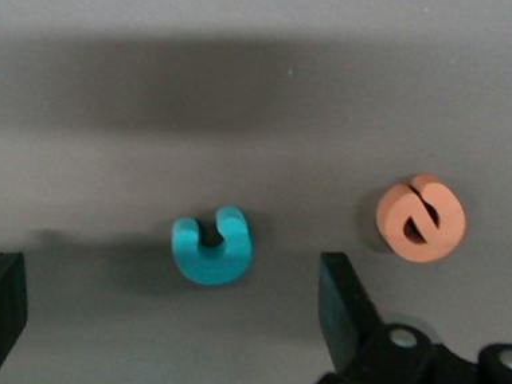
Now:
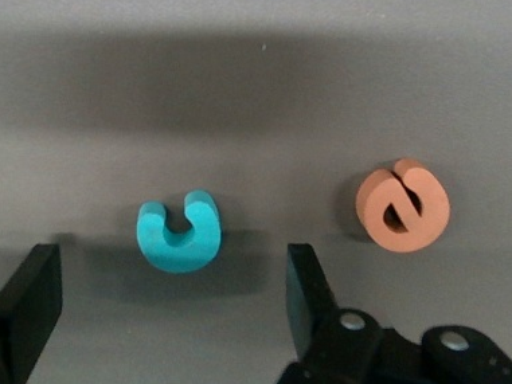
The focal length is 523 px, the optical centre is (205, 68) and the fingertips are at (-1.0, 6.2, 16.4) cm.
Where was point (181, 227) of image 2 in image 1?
[213, 241]
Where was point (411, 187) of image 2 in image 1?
[429, 201]
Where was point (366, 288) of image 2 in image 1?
[389, 295]
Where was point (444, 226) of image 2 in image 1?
[460, 237]
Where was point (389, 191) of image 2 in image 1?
[408, 205]
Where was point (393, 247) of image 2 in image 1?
[412, 258]
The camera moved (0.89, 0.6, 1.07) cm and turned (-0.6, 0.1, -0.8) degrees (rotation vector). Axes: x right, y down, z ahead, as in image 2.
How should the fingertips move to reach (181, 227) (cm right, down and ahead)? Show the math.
Same point in image 1: (213, 241)
Lens distortion: small
With the camera's turn undone = (213, 241) rotated by (0.6, -0.1, 0.8) degrees = (210, 235)
Shift in x = 210 - 181 = 29 px
Pixels from centre = 210 - 205 = 5 px
Depth = (focal length · move right - pixels from centre · move ahead) / shift = (523 · 0.89 - 5 · 1.07) / 29 = (465.47 - 5.35) / 29 = 460.12 / 29 = 15.9 cm
Right of the camera = (x - centre x) · depth / focal length = (181 - 205) · 15.9 / 523 = -0.7 cm
Down from the camera = (y - centre y) · depth / focal length = (227 - 68) · 15.9 / 523 = 4.8 cm
From the fingertips = (right, down, depth) - fingertips = (-0.7, 4.8, 15.9) - (-1.0, 6.2, 16.4) = (0.3, -1.4, -0.5) cm
Would the fingertips close on that exact spot? maybe
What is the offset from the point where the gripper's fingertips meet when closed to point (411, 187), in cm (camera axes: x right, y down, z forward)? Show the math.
Same point in image 1: (429, 201)
Lens distortion: small, but the parallax is too slight for a reliable depth
Depth by eye ≈ 15.0 cm
Right of the camera = (x - centre x) · depth / focal length = (411 - 205) · 15.0 / 523 = 5.9 cm
Down from the camera = (y - centre y) · depth / focal length = (187 - 68) · 15.0 / 523 = 3.4 cm
From the fingertips = (right, down, depth) - fingertips = (5.9, 3.4, 15.0) - (-1.0, 6.2, 16.4) = (6.9, -2.8, -1.4) cm
Would the fingertips close on that exact spot? no
